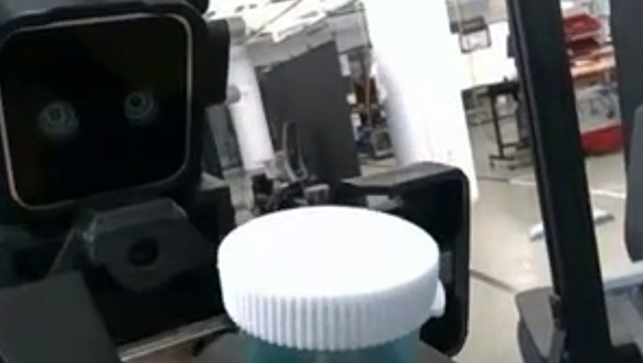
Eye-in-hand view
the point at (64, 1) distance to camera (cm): 14.7
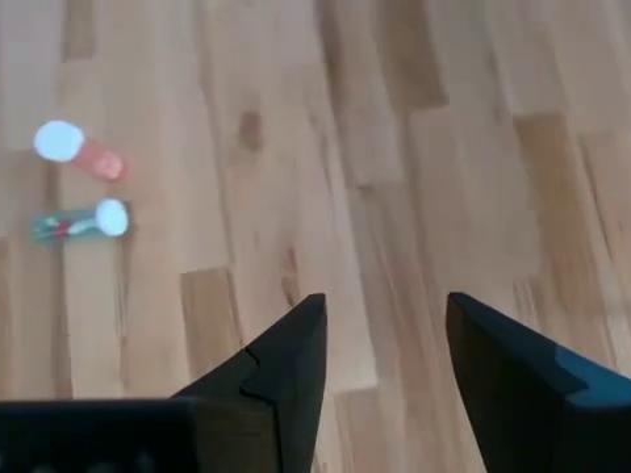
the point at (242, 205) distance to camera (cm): 32.7
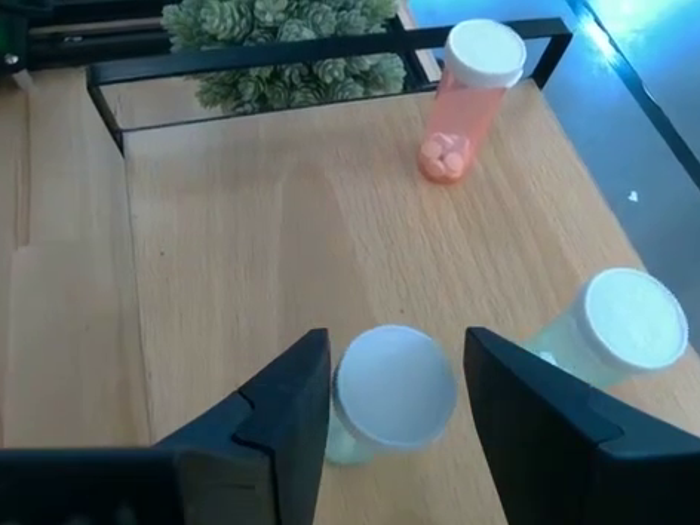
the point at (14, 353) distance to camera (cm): 29.9
